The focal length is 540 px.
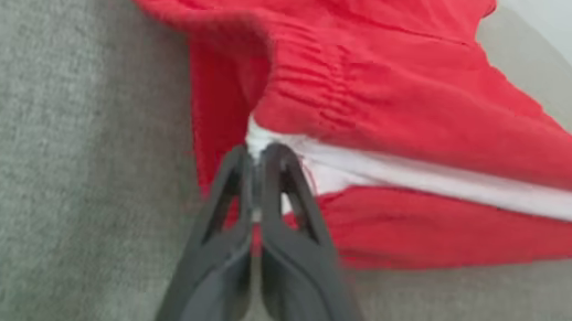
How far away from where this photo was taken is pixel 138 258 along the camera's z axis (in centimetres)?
13.4

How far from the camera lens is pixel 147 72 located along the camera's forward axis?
0.512ft

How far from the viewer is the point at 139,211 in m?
0.138

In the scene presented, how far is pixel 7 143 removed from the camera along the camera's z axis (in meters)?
0.120

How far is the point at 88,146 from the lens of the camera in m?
0.135

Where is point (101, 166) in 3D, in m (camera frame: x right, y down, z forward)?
(-0.048, 0.002, 0.135)

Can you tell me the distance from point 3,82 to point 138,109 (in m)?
0.037

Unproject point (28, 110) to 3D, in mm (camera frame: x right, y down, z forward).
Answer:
(-63, -12, 126)

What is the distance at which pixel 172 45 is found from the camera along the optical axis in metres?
0.167

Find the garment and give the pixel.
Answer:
(315,3)

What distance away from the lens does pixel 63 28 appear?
0.140 meters

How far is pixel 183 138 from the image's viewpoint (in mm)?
157

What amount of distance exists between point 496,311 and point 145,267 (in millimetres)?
164
